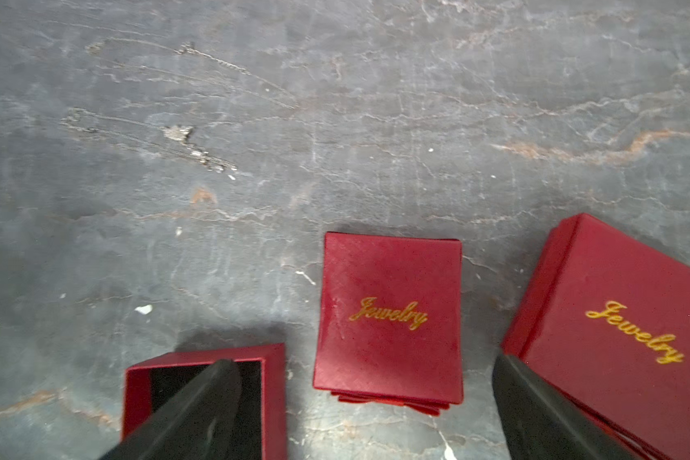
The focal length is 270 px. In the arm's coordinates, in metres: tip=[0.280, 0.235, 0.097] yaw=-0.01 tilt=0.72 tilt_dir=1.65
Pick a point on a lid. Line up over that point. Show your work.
Lid: pixel (389, 317)
Spot straight below the gripper: (375, 339)
Offset right in the picture ≈ 0.008 m
Offset up in the picture ≈ 0.012 m
Picture right, in the arm's axes = (cos(yaw), sin(yaw)) = (cos(-0.01), sin(-0.01)) = (1.000, -0.010)
Picture up, in the arm's axes = (-sin(yaw), cos(yaw)) = (0.010, 1.000)
Move = offset right · picture right + offset up · picture up = 0.008 · (1.000, -0.010) + 0.012 · (0.010, 1.000) = (0.008, 0.012) m
Goal = tip + move = (0.280, 0.235) + (0.008, 0.012) = (0.288, 0.247) m
Length of the move = √(0.008² + 0.012²) = 0.014 m
Lined up to begin with (within 0.02 m)? 0.014 < 0.02, so yes
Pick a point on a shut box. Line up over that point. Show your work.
Shut box: pixel (631, 330)
Spot straight below the gripper: (375, 339)
Offset right in the picture ≈ 0.128 m
Offset up in the picture ≈ 0.009 m
Picture right, in the arm's axes = (cos(yaw), sin(yaw)) = (cos(-0.01), sin(-0.01)) = (1.000, -0.010)
Picture up, in the arm's axes = (-sin(yaw), cos(yaw)) = (0.010, 1.000)
Move = offset right · picture right + offset up · picture up = 0.128 · (1.000, -0.010) + 0.009 · (0.010, 1.000) = (0.128, 0.008) m
Goal = tip + move = (0.280, 0.235) + (0.128, 0.008) = (0.408, 0.243) m
Length of the move = √(0.128² + 0.008²) = 0.128 m
Lined up to begin with (within 0.02 m)? 0.128 ≥ 0.02, so no
